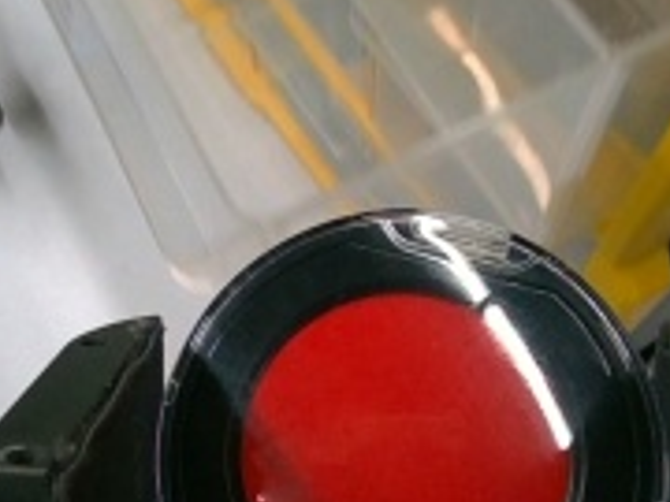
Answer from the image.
[request] Which one is farther, camera-wise: the point at (563, 143) or the point at (400, 455)?
[reply] The point at (563, 143), it's more distant.
[request] Say the depth of the red disc at (415, 466). No need to be exact.
[reply] Its depth is about 8 cm.
[request] Estimate the camera's range to the point at (240, 321). No need to be exact.
[reply] 9 cm, roughly.
[request] From the camera, how far is the point at (314, 410)? No need to be exact.
[reply] Roughly 8 cm from the viewpoint.
[request] How far is the point at (403, 399) from where the picture was taken? No need to be exact.
[reply] 8 cm, roughly.
